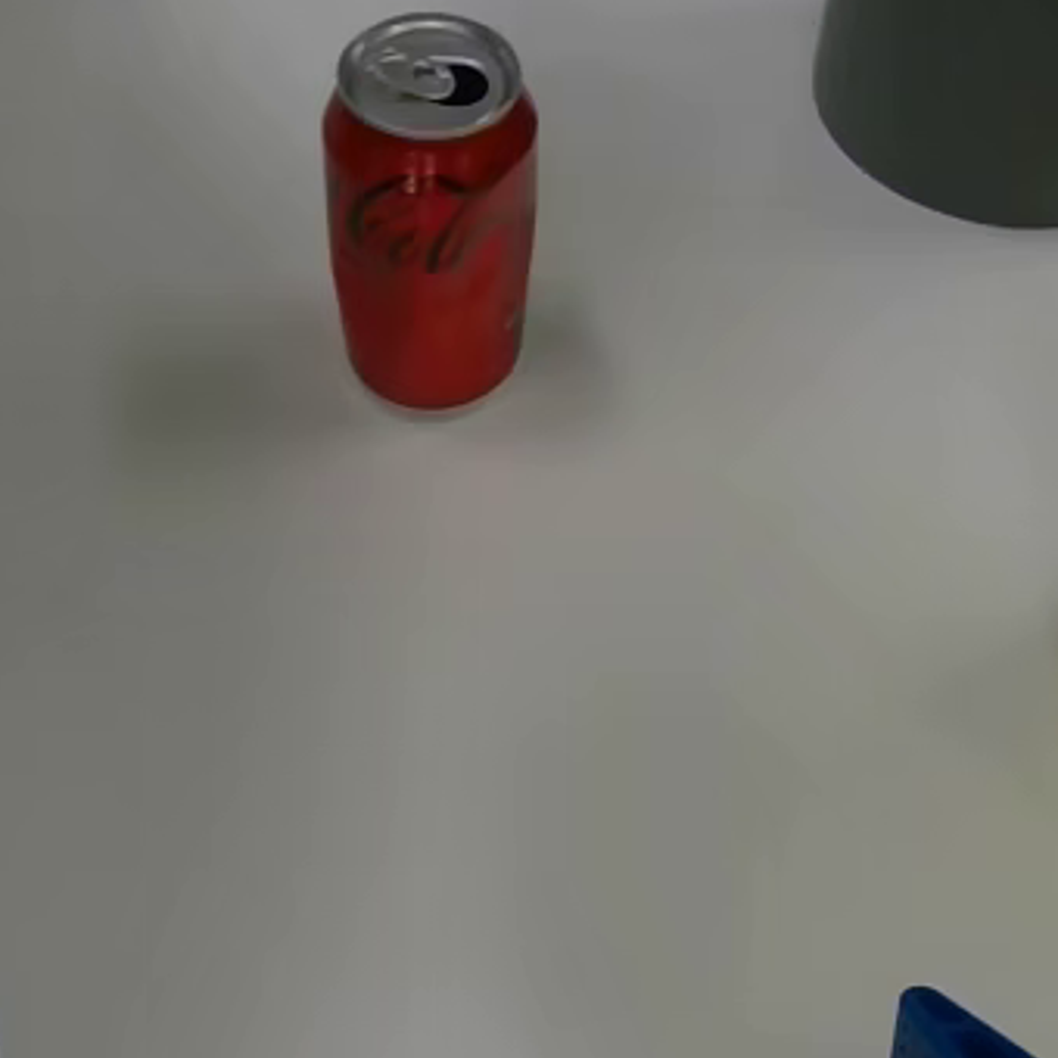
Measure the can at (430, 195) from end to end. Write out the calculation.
Physical size ~ 12.7 cm
Opposite edges: (430, 14), (430, 406)
Apparent size = 406 - 14 = 392 px
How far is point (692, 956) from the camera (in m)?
0.364
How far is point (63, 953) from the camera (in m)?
0.353
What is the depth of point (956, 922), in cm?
37.1
